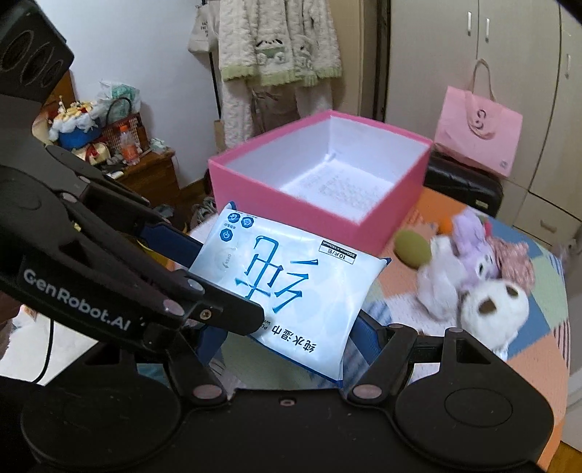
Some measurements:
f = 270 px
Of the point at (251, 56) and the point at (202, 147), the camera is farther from the point at (202, 147).
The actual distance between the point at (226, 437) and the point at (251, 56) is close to one thousand thirty-six millimetres.
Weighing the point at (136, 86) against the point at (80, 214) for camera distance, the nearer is the point at (80, 214).
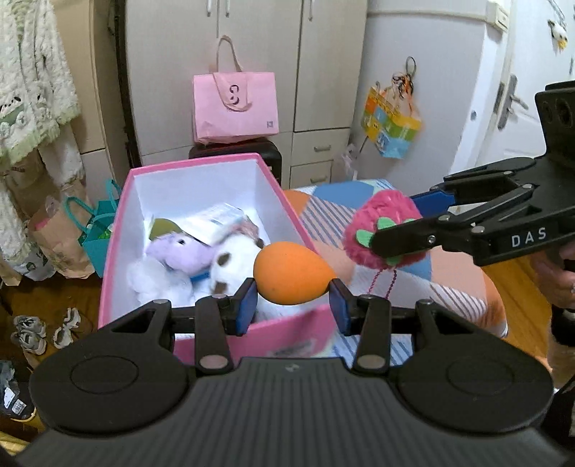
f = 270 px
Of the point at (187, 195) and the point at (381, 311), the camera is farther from the point at (187, 195).
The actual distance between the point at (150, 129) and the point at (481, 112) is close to one thousand two hundred forty-three millimetres.
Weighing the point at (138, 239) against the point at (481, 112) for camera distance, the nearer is the point at (138, 239).
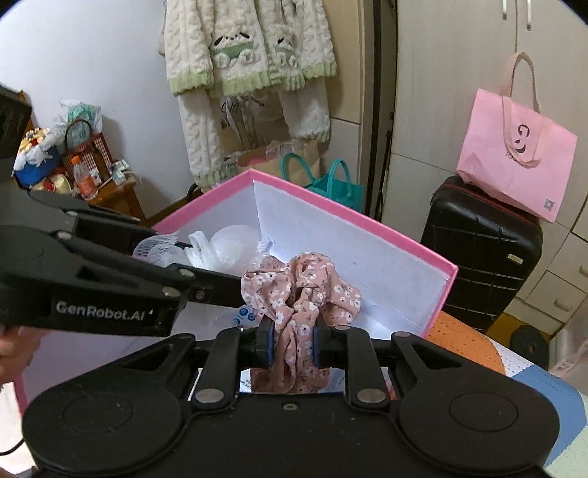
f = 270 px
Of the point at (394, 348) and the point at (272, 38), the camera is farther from the point at (272, 38).
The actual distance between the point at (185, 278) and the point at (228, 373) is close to fifty-eight millimetres.
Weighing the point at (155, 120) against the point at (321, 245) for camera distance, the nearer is the point at (321, 245).
